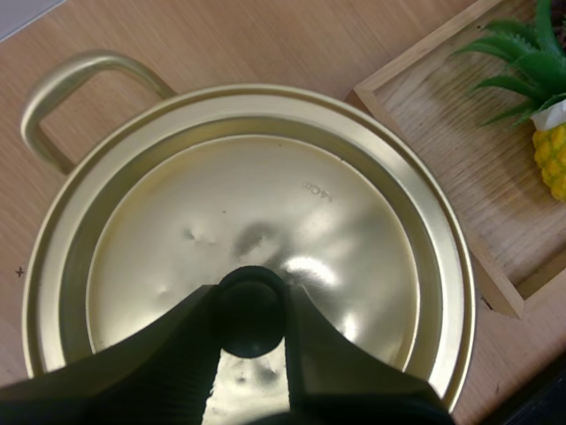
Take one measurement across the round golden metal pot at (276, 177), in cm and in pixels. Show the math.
True size ≈ 16.0 cm
Opposite edges: (49, 211), (465, 245)
Apparent size = sqrt((465 - 49)^2 + (245 - 211)^2) = 417 px
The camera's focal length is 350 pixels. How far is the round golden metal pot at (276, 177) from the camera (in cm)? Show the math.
Depth = focal length * true size / apparent size = 350 * 16.0 / 417 = 13.4 cm
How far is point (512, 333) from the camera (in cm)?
21.5
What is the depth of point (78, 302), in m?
0.13
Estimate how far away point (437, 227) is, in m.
0.14
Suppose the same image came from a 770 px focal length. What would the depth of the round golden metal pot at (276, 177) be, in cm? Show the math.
Depth = focal length * true size / apparent size = 770 * 16.0 / 417 = 29.5 cm
